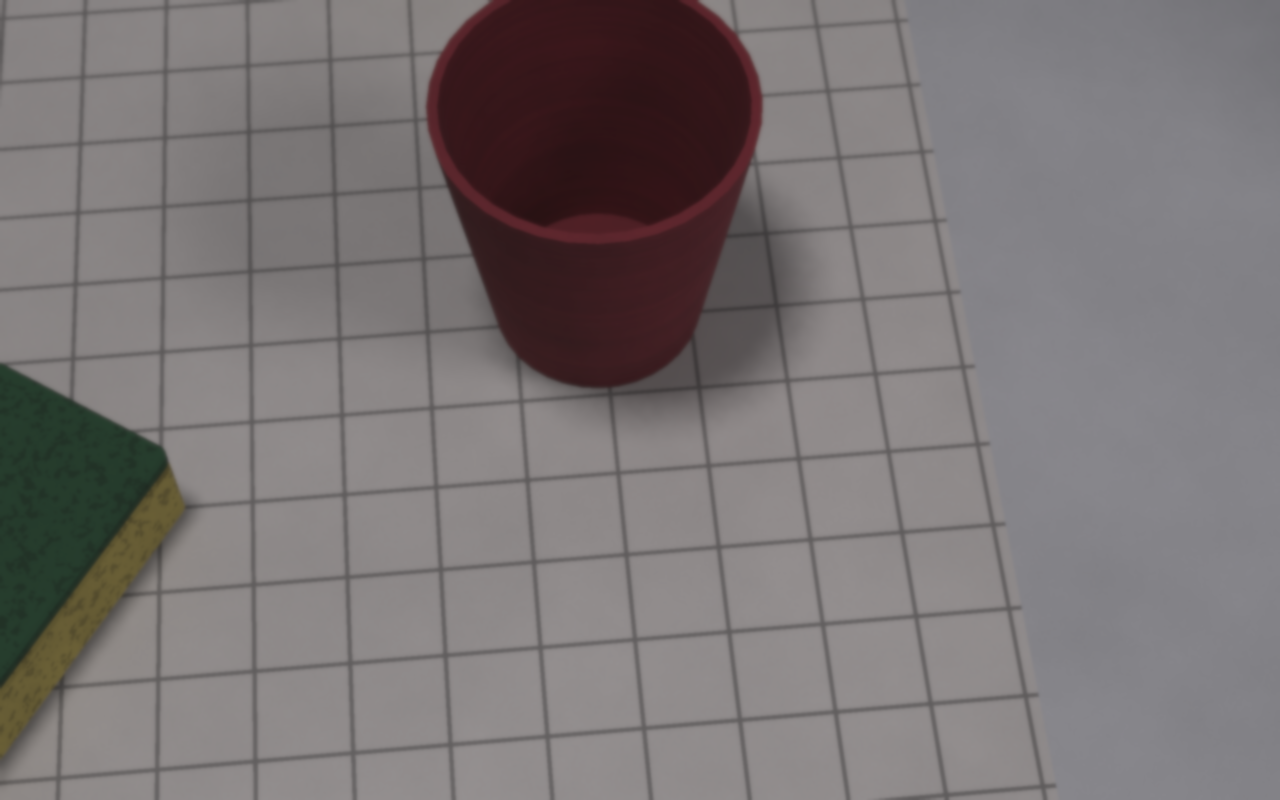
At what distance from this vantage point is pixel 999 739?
613 mm

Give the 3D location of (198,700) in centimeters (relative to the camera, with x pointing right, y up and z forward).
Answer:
(-11.9, -8.1, 61.7)

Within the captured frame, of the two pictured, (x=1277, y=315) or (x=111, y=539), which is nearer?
(x=111, y=539)

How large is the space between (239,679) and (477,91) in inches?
6.82

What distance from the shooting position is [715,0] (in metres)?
0.739

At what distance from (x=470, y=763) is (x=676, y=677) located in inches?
2.38

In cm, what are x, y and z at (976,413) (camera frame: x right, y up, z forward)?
(9.8, -0.4, 66.3)

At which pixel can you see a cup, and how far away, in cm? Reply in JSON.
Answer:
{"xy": [595, 162], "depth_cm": 67.5}

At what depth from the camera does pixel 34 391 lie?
2.053 feet

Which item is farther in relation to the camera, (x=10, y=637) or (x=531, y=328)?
(x=531, y=328)

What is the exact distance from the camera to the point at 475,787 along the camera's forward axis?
1.987ft

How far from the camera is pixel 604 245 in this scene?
57.8 cm

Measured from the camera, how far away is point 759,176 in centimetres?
70.5

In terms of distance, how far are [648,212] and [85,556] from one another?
0.646ft

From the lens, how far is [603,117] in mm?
660

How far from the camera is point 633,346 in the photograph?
642 millimetres

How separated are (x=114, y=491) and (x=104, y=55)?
0.589 feet
